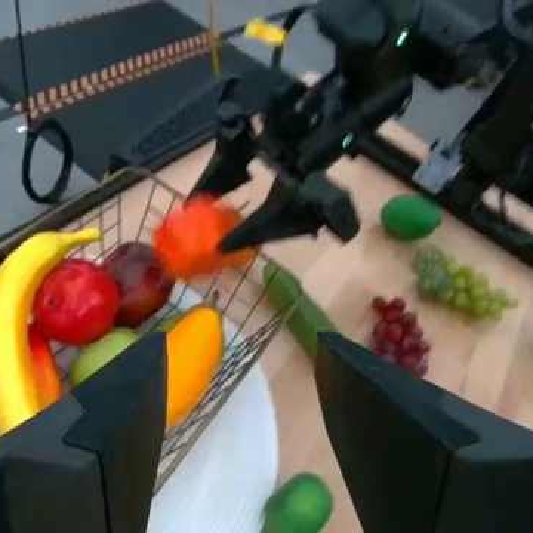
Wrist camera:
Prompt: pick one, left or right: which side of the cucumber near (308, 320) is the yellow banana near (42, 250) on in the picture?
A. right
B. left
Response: B

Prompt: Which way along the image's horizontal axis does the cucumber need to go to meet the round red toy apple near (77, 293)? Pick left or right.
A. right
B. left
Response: B

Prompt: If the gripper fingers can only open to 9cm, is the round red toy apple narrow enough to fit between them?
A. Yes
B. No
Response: A

